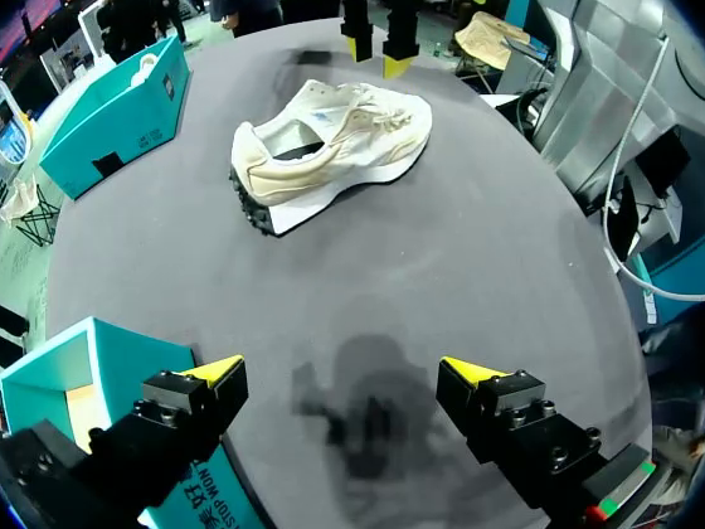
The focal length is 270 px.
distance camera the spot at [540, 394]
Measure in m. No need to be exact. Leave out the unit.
0.06
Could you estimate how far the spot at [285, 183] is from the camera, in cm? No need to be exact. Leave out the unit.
25
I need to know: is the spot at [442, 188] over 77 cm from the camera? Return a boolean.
false
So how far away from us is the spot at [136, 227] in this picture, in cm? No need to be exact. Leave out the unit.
30
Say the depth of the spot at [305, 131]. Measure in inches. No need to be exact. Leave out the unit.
11
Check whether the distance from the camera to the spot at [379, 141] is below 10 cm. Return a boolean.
false
